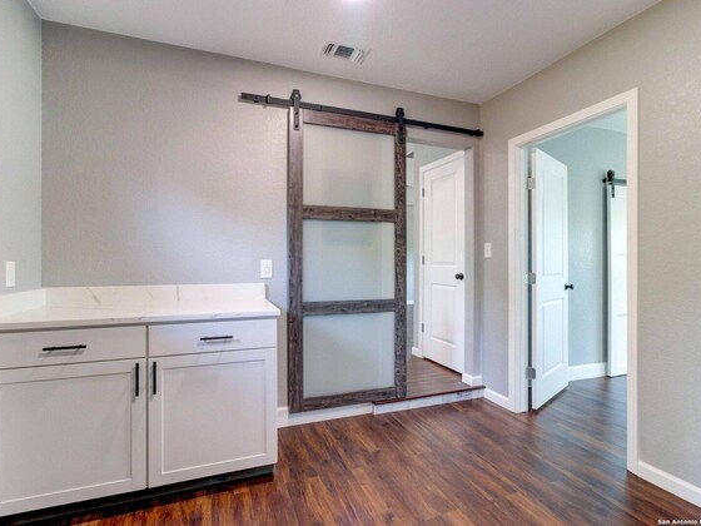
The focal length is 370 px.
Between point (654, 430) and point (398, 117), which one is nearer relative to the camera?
point (654, 430)

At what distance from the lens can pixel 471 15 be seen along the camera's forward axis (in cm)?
202

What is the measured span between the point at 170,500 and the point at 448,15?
2924 mm

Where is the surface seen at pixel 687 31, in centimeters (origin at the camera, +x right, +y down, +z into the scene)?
(165, -113, 174)

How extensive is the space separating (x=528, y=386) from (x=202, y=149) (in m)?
2.93

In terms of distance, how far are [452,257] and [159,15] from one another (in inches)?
114

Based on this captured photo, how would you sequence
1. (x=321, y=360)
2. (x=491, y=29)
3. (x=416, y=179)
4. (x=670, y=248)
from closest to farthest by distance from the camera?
(x=670, y=248) → (x=491, y=29) → (x=321, y=360) → (x=416, y=179)

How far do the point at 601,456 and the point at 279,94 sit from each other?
10.2ft

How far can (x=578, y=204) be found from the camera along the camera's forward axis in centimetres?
353

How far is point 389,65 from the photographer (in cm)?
256

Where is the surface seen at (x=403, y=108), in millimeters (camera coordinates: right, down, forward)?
(433, -1244, 2939)

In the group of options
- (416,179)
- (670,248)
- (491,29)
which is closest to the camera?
(670,248)

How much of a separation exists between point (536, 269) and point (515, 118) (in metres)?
1.20

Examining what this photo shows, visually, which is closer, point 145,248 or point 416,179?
point 145,248

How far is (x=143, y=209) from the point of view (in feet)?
7.57

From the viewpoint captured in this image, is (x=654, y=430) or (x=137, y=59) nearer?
(x=654, y=430)

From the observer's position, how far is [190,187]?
94.3 inches

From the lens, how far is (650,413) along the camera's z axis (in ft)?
6.23

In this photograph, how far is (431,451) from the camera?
2.25 metres

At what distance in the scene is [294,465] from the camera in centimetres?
212

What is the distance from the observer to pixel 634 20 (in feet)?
6.47

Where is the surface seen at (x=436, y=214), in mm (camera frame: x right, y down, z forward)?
(917, -512, 3870)

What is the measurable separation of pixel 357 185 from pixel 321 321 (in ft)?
3.43
